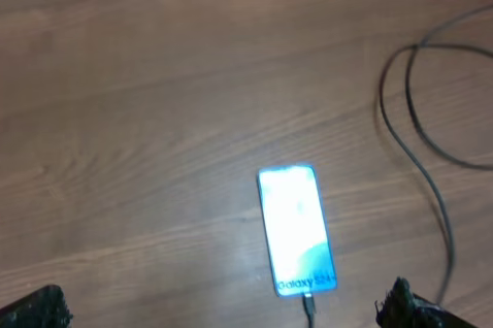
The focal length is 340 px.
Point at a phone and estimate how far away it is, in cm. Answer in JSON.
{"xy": [293, 215], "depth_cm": 42.1}
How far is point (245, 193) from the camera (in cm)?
43.3
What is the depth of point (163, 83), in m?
0.47
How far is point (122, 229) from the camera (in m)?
0.41
